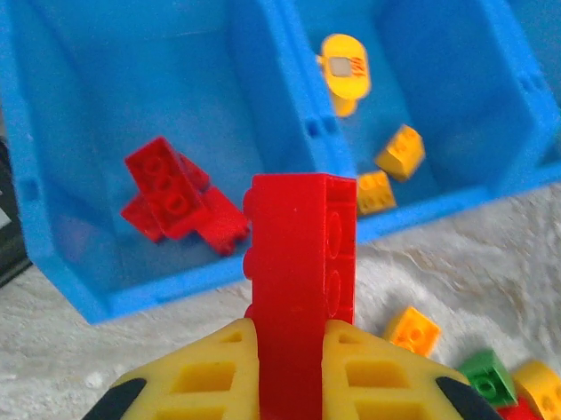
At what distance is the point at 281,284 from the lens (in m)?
0.08

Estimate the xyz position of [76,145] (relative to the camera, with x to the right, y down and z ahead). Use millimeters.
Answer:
(-134, -43, 230)

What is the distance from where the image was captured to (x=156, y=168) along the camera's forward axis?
0.789 feet

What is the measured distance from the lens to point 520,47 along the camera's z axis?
0.765 feet

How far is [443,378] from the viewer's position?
0.201 ft

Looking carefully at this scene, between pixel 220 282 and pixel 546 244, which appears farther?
pixel 546 244

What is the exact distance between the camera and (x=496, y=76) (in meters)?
0.24

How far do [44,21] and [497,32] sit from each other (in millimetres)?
301

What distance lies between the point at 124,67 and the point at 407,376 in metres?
0.32

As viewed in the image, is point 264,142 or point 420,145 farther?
point 420,145

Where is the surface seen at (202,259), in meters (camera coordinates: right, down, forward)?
(-0.061, 0.039, 0.272)

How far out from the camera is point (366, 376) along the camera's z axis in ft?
0.23

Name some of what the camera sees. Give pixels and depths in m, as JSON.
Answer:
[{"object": "tray", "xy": [75, 265], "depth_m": 0.174}, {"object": "red brick", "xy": [301, 255], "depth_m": 0.079}]

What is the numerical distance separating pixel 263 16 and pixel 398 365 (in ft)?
0.68

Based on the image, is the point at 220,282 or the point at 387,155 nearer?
the point at 220,282

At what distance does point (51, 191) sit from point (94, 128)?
0.13 metres

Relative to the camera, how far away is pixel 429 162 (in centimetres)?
32.5

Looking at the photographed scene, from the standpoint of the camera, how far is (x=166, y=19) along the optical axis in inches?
11.37
